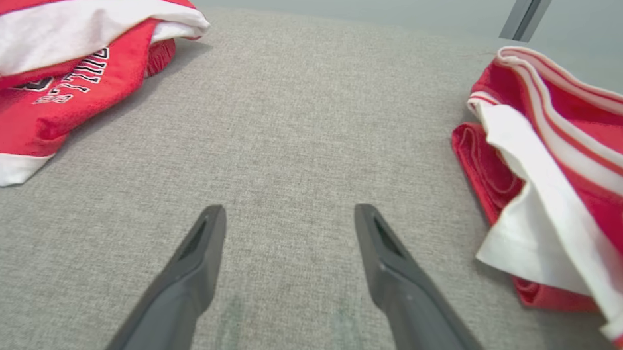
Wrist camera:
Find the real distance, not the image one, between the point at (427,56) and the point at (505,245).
Roughly 21.1 cm in a straight line.
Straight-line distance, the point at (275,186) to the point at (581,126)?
Estimated: 17.7 cm.
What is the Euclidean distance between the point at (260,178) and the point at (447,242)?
Close to 10.1 cm.
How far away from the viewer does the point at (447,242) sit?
Estimated at 16.2 cm.
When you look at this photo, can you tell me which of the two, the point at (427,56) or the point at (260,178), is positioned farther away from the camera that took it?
The point at (427,56) lies farther out.
